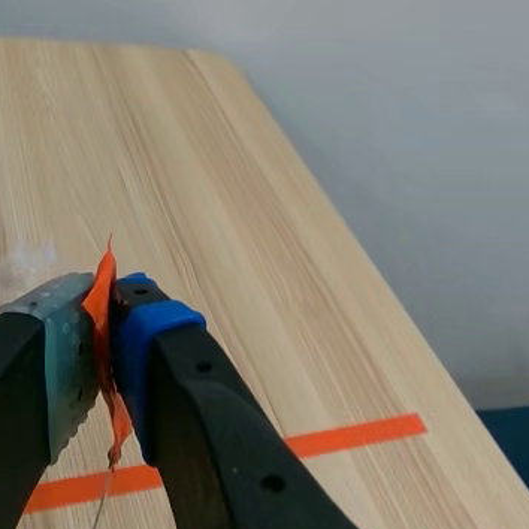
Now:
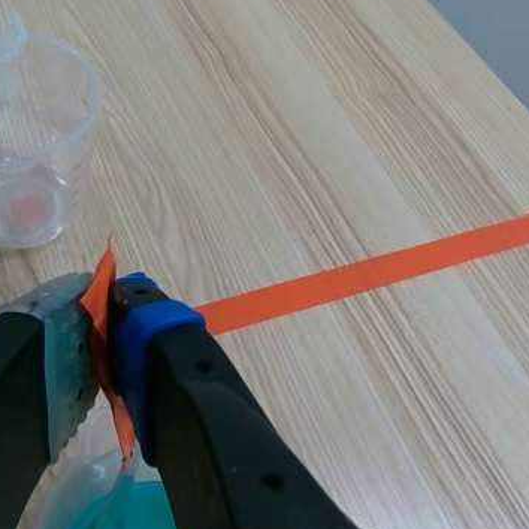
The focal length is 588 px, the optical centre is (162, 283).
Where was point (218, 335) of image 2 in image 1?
hidden
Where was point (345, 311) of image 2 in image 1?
hidden
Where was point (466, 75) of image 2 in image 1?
[376, 299]
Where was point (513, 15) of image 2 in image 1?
[435, 236]
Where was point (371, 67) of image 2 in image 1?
[304, 286]
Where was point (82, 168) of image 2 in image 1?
hidden
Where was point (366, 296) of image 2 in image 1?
hidden
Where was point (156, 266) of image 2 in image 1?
hidden
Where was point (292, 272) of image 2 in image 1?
hidden
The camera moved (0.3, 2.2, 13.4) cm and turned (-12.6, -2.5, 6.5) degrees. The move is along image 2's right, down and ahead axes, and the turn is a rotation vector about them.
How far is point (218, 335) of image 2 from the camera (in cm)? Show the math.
Match in image 1: hidden, so can't triangulate
Depth by eye ≈ 32.7 cm
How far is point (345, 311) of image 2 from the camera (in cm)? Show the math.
Match in image 1: hidden, so can't triangulate
Depth by eye ≈ 34.6 cm
